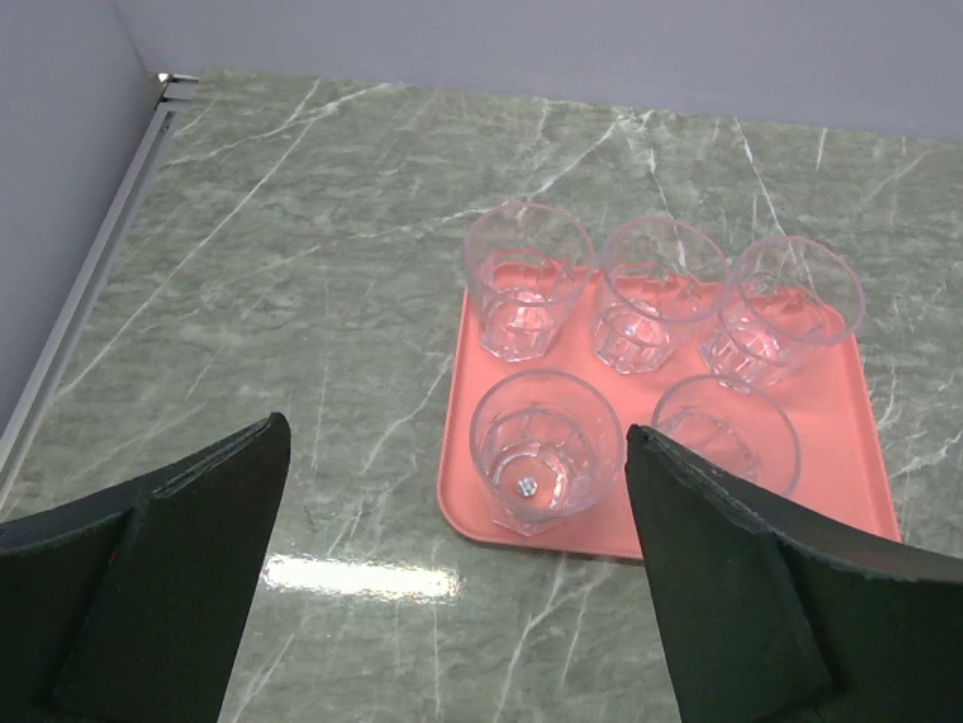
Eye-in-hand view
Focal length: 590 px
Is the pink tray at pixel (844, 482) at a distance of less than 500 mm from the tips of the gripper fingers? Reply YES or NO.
YES
